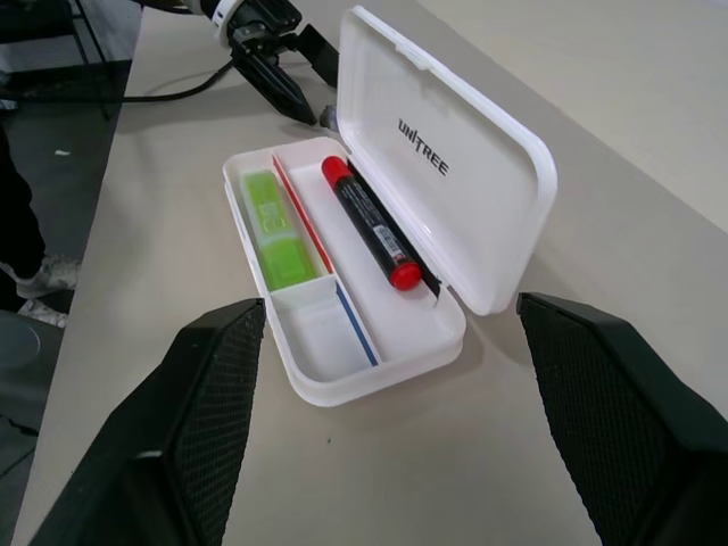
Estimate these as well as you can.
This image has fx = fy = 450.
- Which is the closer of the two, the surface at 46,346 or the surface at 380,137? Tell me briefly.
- The surface at 380,137.
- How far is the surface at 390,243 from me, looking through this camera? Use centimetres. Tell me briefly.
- I'd estimate 24.7 cm.
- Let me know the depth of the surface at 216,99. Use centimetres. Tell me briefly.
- I'd estimate 41.1 cm.
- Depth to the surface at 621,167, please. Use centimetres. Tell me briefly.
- 33.0 cm, roughly.
